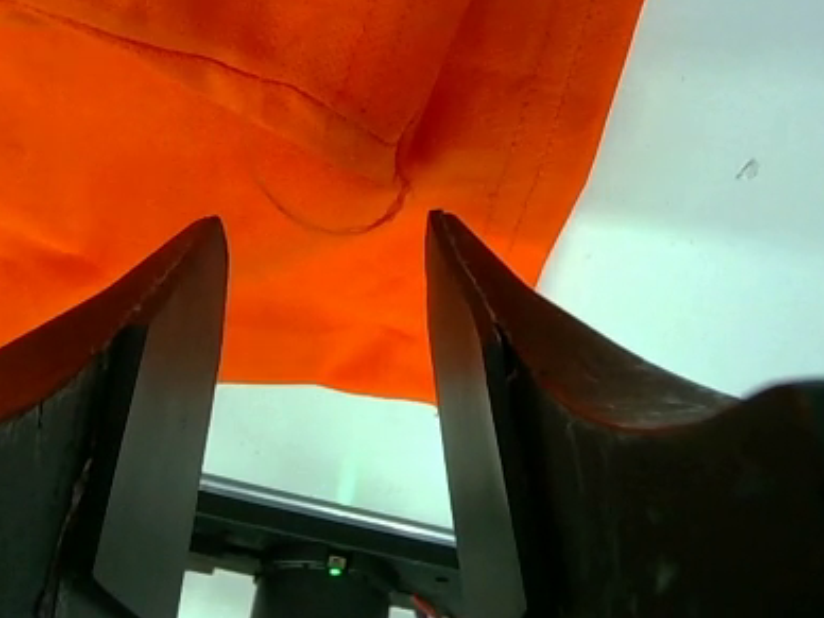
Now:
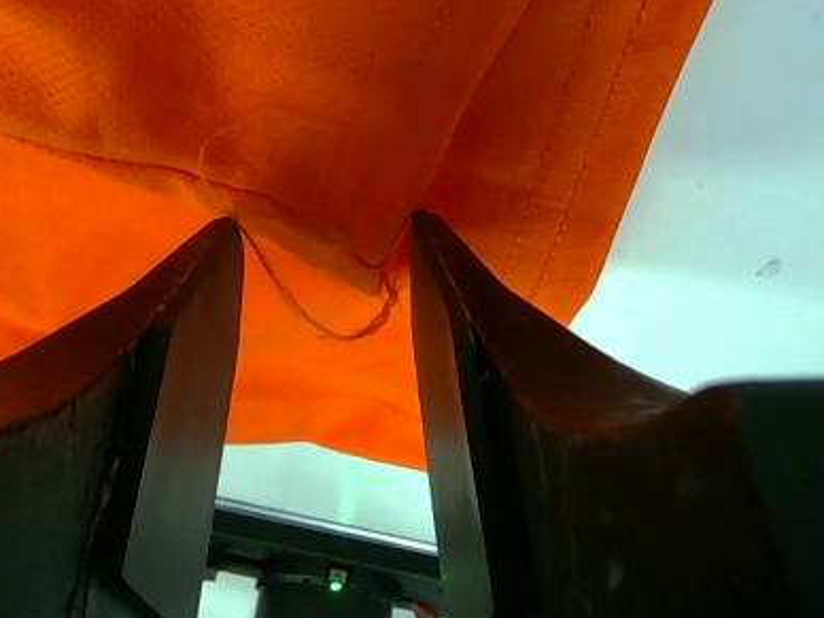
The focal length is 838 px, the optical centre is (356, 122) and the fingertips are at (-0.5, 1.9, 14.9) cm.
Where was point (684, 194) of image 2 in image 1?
[666, 90]
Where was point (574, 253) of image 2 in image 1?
[571, 138]
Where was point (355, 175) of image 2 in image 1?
[373, 61]
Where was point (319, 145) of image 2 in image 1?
[342, 34]
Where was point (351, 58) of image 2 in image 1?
out of view
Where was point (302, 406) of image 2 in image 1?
[309, 341]
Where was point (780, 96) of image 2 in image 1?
out of view
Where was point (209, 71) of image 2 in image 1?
out of view
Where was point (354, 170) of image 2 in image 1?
[372, 56]
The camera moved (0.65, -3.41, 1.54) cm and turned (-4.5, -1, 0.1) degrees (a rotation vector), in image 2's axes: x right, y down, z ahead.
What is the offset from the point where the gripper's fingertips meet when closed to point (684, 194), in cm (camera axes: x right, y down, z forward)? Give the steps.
Same point in image 1: (666, 90)
Lens distortion: small
Corrected for the turn = (666, 90) rotated by (4.5, 1, -0.1) degrees = (685, 23)
Disparity in y = 23 - 194 = -171 px
Pixels from centre = 23 - 122 = -99 px
Depth = (focal length × move down - pixels from centre × move ahead) / disparity = (838 × (-3.41) - (-99) × 1.54) / (-171) = (-2857.58 - (-152.46)) / (-171) = -2705.12 / (-171) = 15.8 cm
Right of the camera = (x - centre x) × depth / focal length = (684 - 356) × 15.8 / 838 = 6.2 cm
Down from the camera = (y - centre y) × depth / focal length = (194 - 122) × 15.8 / 838 = 1.4 cm
From the fingertips = (right, down, depth) - fingertips = (6.2, 1.4, 15.8) - (-0.5, 1.9, 14.9) = (6.7, -0.5, 0.9) cm
Is that point where the fingertips would close? no
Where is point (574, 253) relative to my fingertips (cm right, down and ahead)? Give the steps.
Same point in image 1: (571, 138)
Lens distortion: small
Corrected for the turn = (571, 138) rotated by (4.5, 1, -0.1) degrees = (587, 72)
Disparity in y = 72 - 253 = -181 px
Pixels from centre = 72 - 122 = -50 px
Depth = (focal length × move down - pixels from centre × move ahead) / disparity = (838 × (-3.41) - (-50) × 1.54) / (-181) = (-2857.58 - (-77)) / (-181) = -2780.58 / (-181) = 15.4 cm
Right of the camera = (x - centre x) × depth / focal length = (574 - 356) × 15.4 / 838 = 4.0 cm
Down from the camera = (y - centre y) × depth / focal length = (253 - 122) × 15.4 / 838 = 2.4 cm
From the fingertips = (right, down, depth) - fingertips = (4.0, 2.4, 15.4) - (-0.5, 1.9, 14.9) = (4.5, 0.5, 0.5) cm
Is that point where the fingertips would close? maybe
